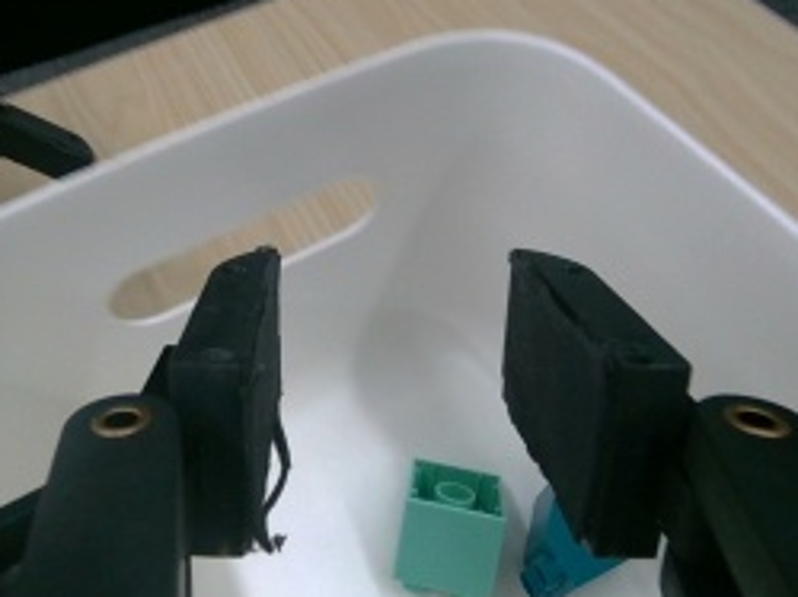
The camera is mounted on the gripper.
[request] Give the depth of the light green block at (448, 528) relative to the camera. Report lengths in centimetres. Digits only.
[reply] 21.6
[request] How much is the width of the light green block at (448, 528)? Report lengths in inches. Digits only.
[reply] 1.2
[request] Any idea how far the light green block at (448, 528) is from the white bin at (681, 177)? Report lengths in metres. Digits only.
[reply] 0.126
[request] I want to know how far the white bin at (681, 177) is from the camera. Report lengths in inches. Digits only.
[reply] 6.1
